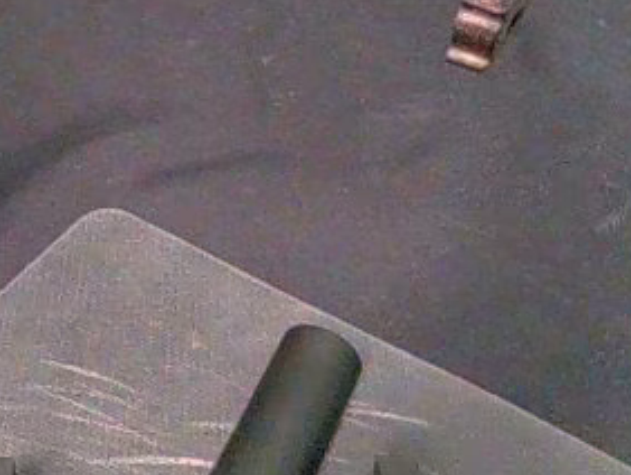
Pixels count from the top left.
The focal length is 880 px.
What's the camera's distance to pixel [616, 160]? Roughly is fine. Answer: approximately 0.27 metres
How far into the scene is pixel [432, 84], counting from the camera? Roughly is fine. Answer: approximately 0.28 metres
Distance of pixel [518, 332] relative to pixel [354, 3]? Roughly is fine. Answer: approximately 0.14 metres
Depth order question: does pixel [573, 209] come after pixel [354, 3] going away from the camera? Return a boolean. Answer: false
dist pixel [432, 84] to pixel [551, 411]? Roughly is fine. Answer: approximately 0.12 metres
